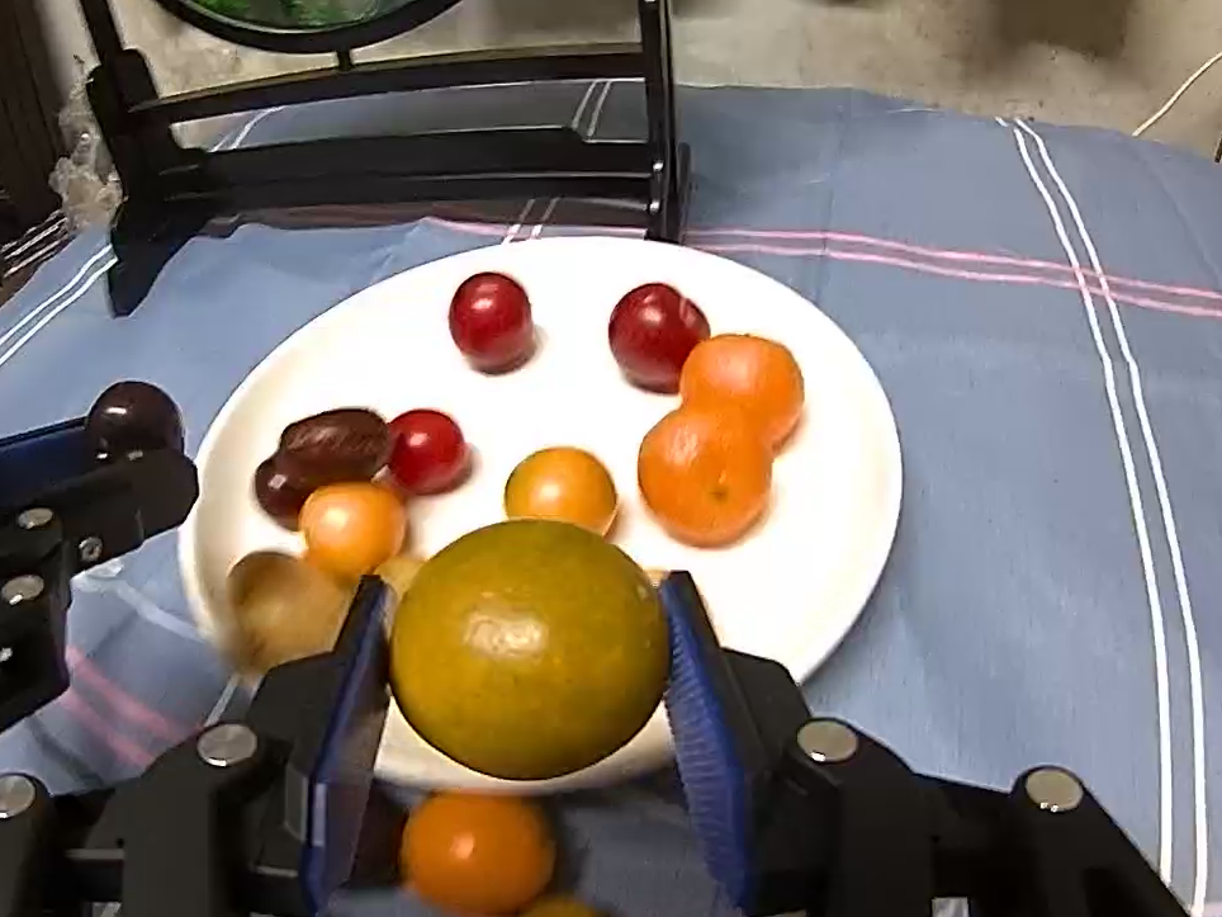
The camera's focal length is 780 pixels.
width (the larger yellow-green citrus fruit) (centimetres) = 3.8
sensor-to-larger yellow-green citrus fruit distance (centimetres) = 9.6
